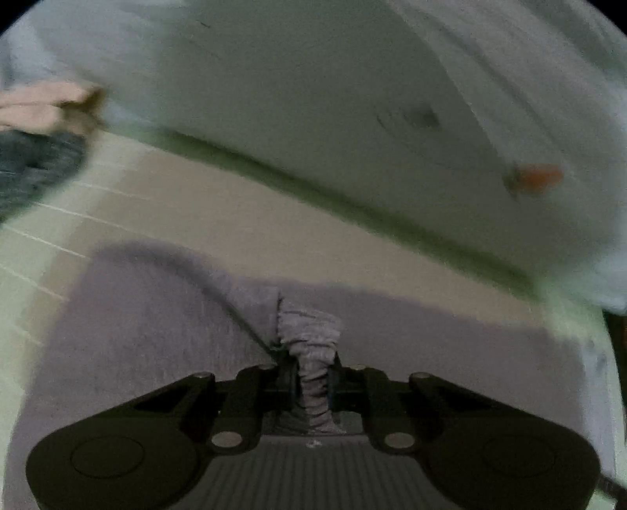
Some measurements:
Q: Quick check: how far is the spot at (96, 343) from the spot at (392, 290)?
(A) 26.5 cm
(B) 76.7 cm
(C) 45.1 cm
(D) 15.6 cm
A: A
Q: Let me know the depth of the spot at (455, 102).
(A) 17.1 cm
(B) 6.7 cm
(C) 4.2 cm
(D) 10.7 cm
A: A
Q: Please tell me the depth of the spot at (110, 103) as seen from the camera.
(A) 64.3 cm
(B) 31.1 cm
A: B
Q: how much farther is the spot at (495, 288) compared to the spot at (96, 343)
(A) 26.6 cm
(B) 14.4 cm
(C) 48.9 cm
(D) 90.0 cm
A: B
Q: Of the two, the spot at (410, 227) and the spot at (222, 228), which one is farther back?
(A) the spot at (410, 227)
(B) the spot at (222, 228)
A: A
Q: Give me the depth of the spot at (392, 290).
(A) 27.5 cm
(B) 15.2 cm
A: A
